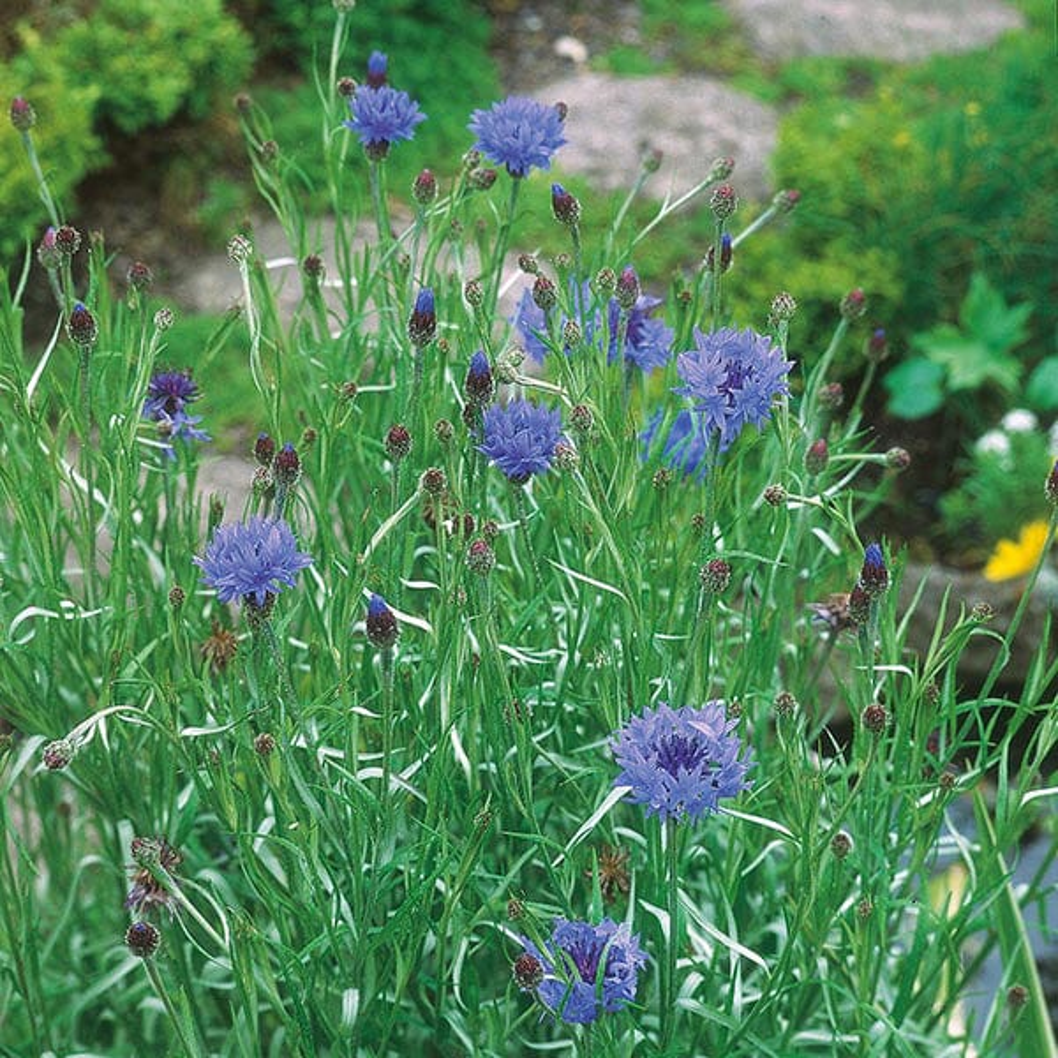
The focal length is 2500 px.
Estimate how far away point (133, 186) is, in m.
1.671
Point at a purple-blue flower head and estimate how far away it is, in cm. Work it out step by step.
Position in the image: (681, 760)
Opposite edges: (616, 759), (750, 762)
Size in the image = √((750 − 616)² + (762 − 759)²) = 134 px
Actual size ≈ 4.2 cm
Depth = focal length × actual size / size in the image = 2500 × 4.2 / 134 = 78.4 cm
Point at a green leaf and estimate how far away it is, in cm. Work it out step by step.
Position in the image: (968, 358)
Opposite edges: (916, 335), (1016, 381)
Size in the image = √((1016 − 916)² + (381 − 335)²) = 110 px
Actual size ≈ 6.1 cm
Depth = focal length × actual size / size in the image = 2500 × 6.1 / 110 = 138.6 cm
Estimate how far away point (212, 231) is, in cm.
163.0
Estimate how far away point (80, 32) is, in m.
1.622
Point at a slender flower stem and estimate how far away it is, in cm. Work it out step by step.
Position in the image: (672, 935)
Opposite edges: (667, 1050), (672, 819)
Size in the image = √((672 − 667)² + (1050 − 819)²) = 231 px
Actual size ≈ 7.8 cm
Depth = focal length × actual size / size in the image = 2500 × 7.8 / 231 = 84.4 cm
